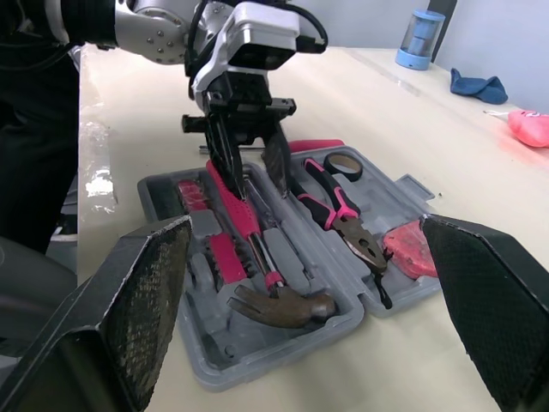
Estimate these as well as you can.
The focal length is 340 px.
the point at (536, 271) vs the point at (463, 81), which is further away point at (463, 81)
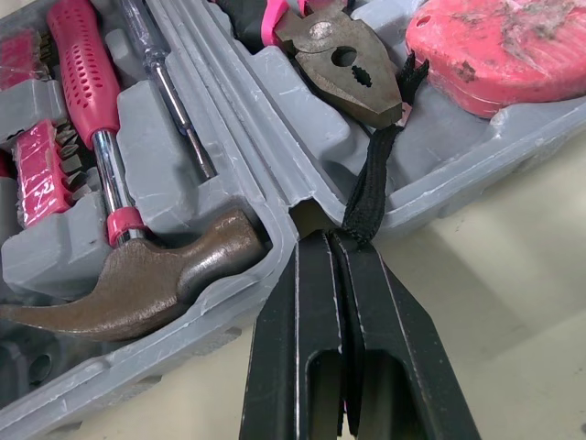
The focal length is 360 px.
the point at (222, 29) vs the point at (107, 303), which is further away point at (222, 29)
